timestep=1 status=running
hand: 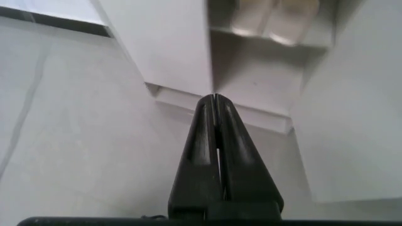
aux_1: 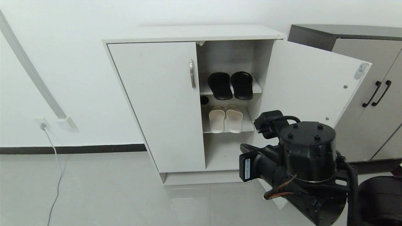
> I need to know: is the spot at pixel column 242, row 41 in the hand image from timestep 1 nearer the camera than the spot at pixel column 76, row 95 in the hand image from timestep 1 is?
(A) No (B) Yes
B
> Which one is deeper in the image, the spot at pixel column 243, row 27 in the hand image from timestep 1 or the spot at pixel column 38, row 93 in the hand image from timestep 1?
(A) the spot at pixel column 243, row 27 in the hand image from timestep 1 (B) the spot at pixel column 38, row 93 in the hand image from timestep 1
B
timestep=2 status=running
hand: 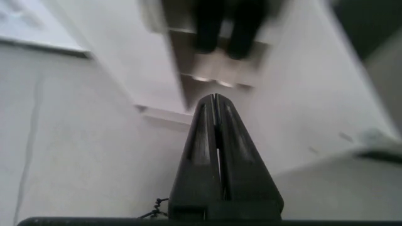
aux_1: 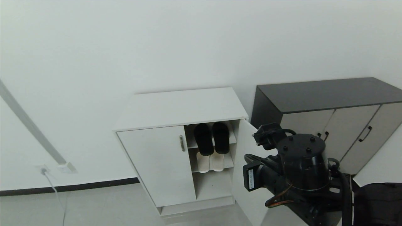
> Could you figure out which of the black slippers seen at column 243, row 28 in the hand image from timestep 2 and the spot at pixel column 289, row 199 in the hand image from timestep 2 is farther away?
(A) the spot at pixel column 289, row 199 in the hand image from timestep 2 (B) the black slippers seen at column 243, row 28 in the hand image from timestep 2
A
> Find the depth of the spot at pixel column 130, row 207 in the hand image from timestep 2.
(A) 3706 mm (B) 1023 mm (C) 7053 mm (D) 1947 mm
B
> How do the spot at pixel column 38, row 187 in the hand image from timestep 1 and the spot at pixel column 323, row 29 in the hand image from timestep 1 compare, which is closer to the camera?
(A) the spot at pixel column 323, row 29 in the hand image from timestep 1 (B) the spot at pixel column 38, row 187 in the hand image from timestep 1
A
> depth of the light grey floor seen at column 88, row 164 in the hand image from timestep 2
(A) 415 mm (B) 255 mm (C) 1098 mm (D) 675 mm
C
